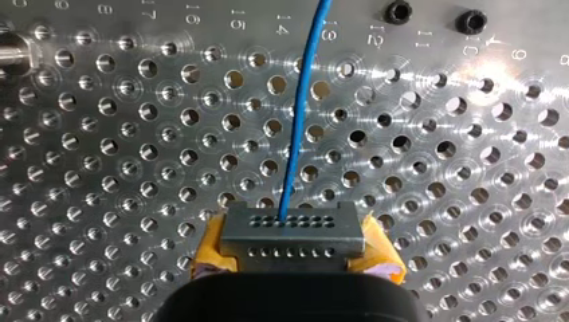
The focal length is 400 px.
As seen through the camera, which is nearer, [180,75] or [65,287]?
[180,75]

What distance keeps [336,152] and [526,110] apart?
0.08 metres

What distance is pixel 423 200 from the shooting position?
0.640ft

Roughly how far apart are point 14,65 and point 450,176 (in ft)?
0.68

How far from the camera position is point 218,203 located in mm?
206

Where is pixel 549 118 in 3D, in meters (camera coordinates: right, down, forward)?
(0.115, -0.023, 0.178)

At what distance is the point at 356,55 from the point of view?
17.7 cm

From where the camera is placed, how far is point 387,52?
175 mm

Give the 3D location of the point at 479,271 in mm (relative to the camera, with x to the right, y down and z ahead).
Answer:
(98, 50, 205)

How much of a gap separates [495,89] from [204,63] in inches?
5.07

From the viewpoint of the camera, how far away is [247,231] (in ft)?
0.38

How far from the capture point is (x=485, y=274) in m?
0.20

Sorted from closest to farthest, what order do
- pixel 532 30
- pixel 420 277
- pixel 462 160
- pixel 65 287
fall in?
pixel 532 30, pixel 462 160, pixel 420 277, pixel 65 287

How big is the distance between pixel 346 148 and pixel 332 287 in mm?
119

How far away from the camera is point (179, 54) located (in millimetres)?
184

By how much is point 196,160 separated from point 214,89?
37 mm

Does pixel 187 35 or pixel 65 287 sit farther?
pixel 65 287

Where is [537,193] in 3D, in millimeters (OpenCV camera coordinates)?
(117, 10, 189)

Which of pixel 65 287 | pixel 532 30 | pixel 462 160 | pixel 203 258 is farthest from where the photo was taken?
pixel 65 287

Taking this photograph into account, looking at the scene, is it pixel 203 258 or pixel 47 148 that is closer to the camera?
pixel 203 258

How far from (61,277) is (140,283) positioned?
4.6cm

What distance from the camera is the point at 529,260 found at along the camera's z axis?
0.657 ft

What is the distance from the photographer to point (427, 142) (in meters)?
0.19
